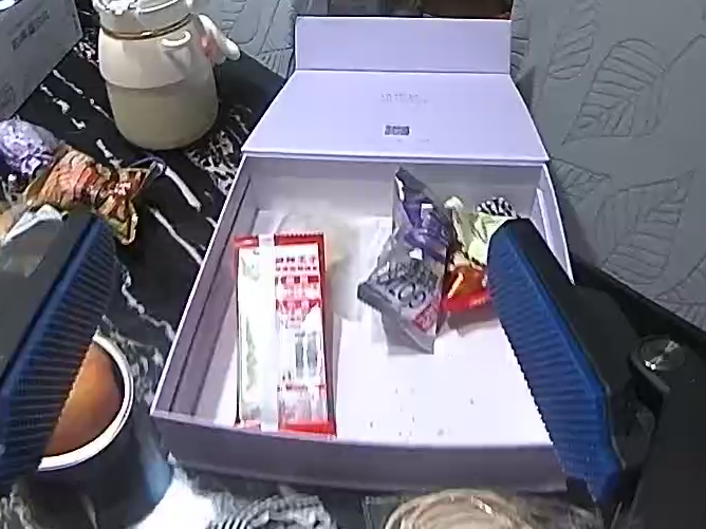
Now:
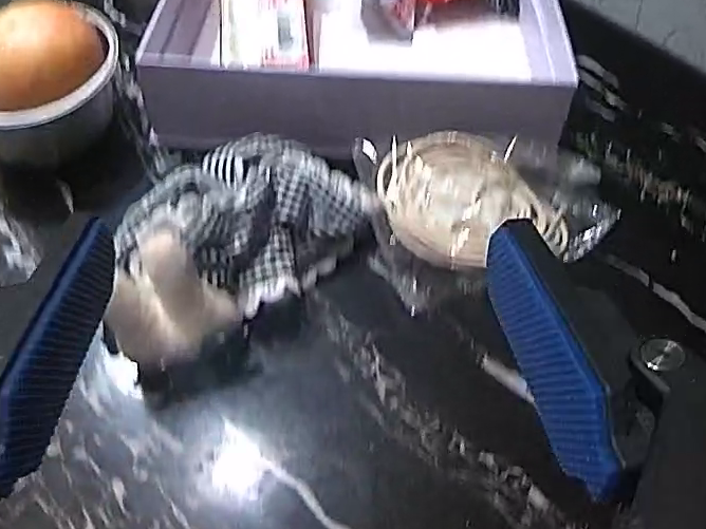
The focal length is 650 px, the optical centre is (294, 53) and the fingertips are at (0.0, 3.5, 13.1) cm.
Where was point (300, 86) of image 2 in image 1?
[315, 448]
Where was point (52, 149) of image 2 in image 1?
[73, 477]
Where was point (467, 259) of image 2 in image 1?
out of view
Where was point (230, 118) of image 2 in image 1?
[246, 460]
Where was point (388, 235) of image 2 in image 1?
out of view
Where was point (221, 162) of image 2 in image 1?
out of view
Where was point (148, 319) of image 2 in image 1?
out of view
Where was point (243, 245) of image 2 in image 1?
out of view
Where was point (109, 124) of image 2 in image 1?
[127, 451]
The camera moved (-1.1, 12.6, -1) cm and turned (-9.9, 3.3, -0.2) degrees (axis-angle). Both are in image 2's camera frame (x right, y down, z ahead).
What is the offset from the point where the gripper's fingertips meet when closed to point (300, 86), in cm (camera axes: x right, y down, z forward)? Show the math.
Same point in image 1: (315, 448)
Lens distortion: too large to triangulate
Depth by eye ≈ 31.2 cm
Right of the camera = (x − centre x) × depth / focal length = (300 − 294) × 31.2 / 650 = 0.3 cm
Down from the camera = (y − centre y) × depth / focal length = (86 − 53) × 31.2 / 650 = 1.6 cm
From the fingertips = (right, down, depth) − fingertips = (0.3, 1.6, 31.2) − (0.0, 3.5, 13.1) = (0.3, -1.9, 18.1) cm
Between the fingers? no
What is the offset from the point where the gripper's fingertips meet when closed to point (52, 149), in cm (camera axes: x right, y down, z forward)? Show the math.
Same point in image 1: (73, 477)
Lens distortion: too large to triangulate
Depth by eye ≈ 31.8 cm
Right of the camera ≈ -12.6 cm
Down from the camera ≈ 5.0 cm
From the fingertips = (right, down, depth) − fingertips = (-12.6, 5.0, 31.8) − (0.0, 3.5, 13.1) = (-12.6, 1.5, 18.7) cm
Between the fingers? no
